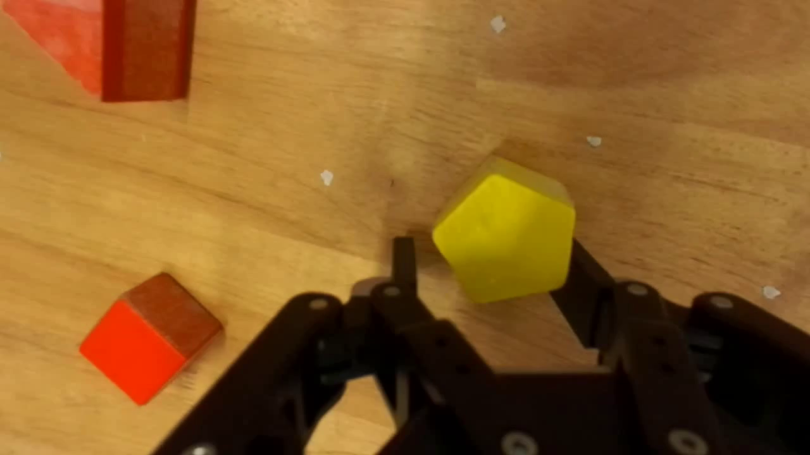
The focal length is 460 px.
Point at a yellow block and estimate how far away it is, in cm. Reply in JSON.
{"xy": [504, 241], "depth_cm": 14.1}
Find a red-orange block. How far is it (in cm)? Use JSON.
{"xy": [152, 342], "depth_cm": 17.7}
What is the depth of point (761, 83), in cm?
14.7
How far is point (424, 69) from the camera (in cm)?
16.1
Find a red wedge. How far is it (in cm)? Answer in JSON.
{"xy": [119, 50], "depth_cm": 14.2}
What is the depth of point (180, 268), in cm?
20.0
